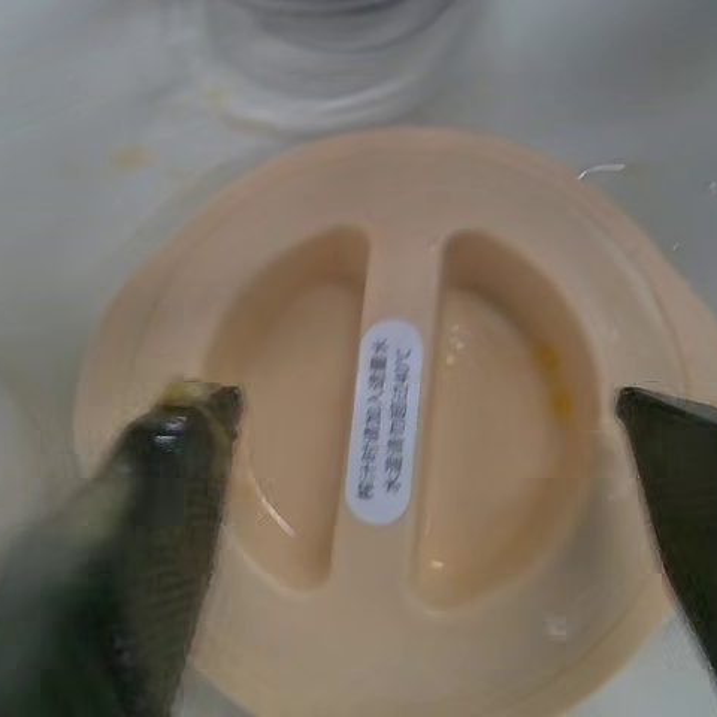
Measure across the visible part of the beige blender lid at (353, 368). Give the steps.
True size ~ 12.4 cm
Edges: (215, 199), (605, 677)
Apparent size = sqrt((605 - 215)**2 + (677 - 199)**2) = 617 px
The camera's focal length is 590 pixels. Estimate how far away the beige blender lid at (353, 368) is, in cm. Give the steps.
Depth = focal length * true size / apparent size = 590 * 12.4 / 617 = 11.9 cm
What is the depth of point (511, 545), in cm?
11.1
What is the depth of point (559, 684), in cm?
10.1
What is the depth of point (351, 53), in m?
0.167
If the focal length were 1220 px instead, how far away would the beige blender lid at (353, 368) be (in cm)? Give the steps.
Depth = focal length * true size / apparent size = 1220 * 12.4 / 617 = 24.5 cm
